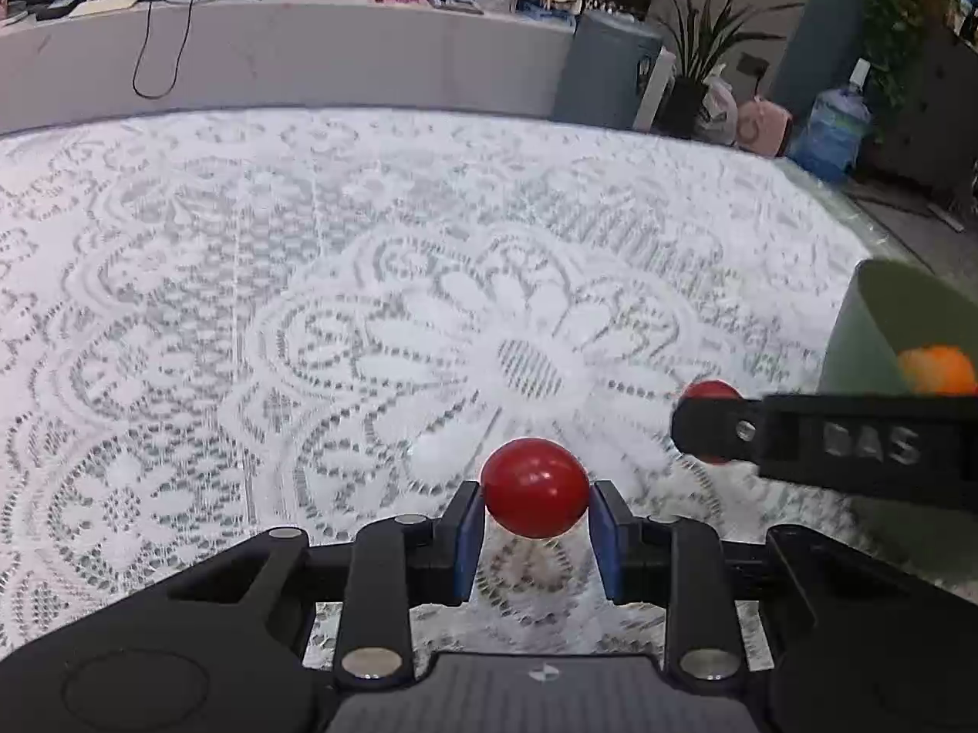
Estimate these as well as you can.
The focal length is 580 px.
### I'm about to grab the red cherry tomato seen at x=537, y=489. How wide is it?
I'd say 0.029m.

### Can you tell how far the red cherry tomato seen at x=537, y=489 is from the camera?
Its depth is about 0.146m.

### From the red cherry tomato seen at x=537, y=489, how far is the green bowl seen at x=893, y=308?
approx 0.269m

